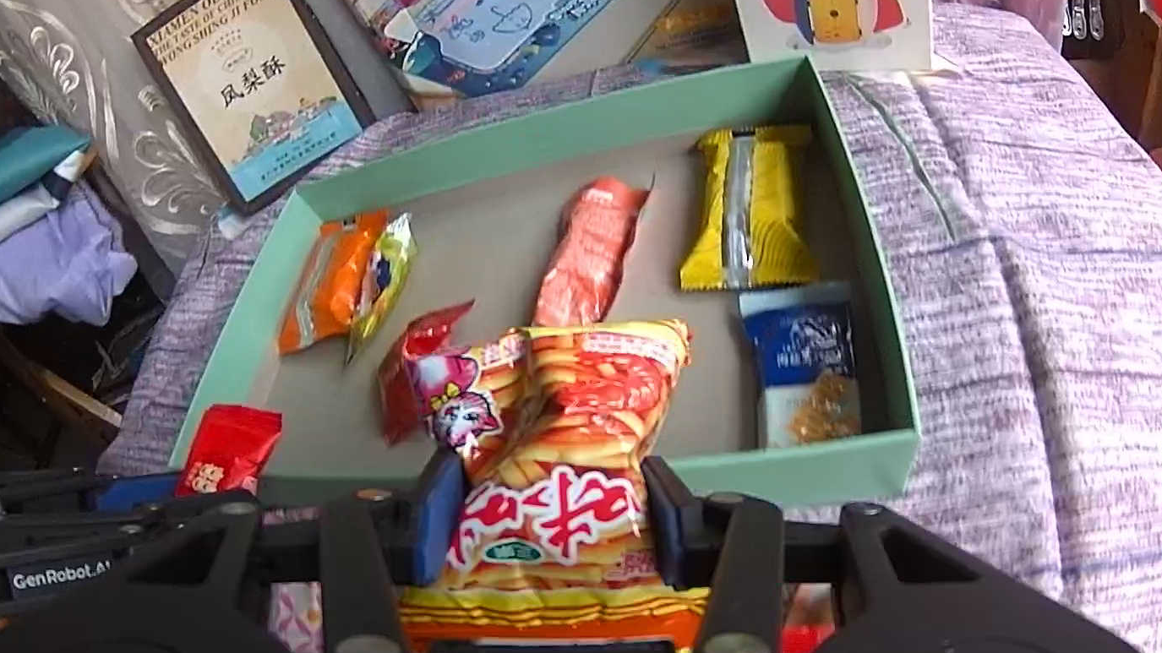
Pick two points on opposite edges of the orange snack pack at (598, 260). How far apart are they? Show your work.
Real size ≈ 3.7 cm
Edge pixels: (558, 246), (621, 268)
Size in the image = sqrt((621 - 558)^2 + (268 - 246)^2) = 67 px
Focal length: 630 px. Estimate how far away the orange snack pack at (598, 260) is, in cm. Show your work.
Distance = focal length * real size / size in the image = 630 * 3.7 / 67 = 34.8 cm
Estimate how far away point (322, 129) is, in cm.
57.3
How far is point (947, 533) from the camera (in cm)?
20.0
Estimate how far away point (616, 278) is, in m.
0.337
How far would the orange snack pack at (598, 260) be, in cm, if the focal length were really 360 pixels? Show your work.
Distance = focal length * real size / size in the image = 360 * 3.7 / 67 = 19.9 cm
